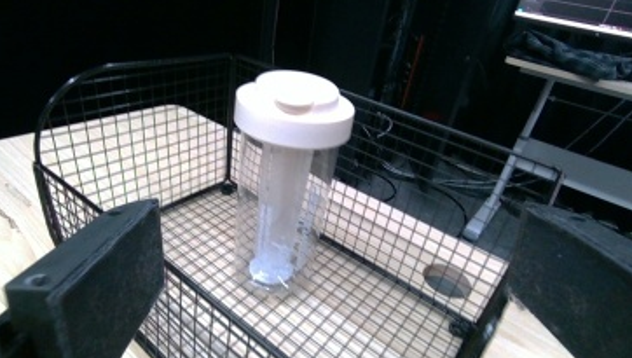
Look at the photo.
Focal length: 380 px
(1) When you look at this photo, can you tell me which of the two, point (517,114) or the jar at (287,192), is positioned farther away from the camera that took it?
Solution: point (517,114)
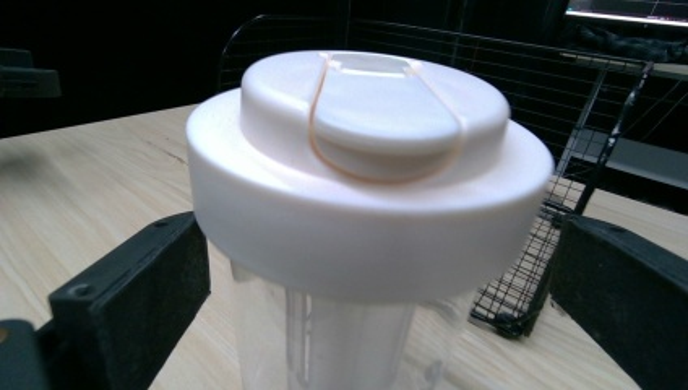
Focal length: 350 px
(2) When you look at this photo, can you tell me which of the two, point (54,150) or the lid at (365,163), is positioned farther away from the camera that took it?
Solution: point (54,150)
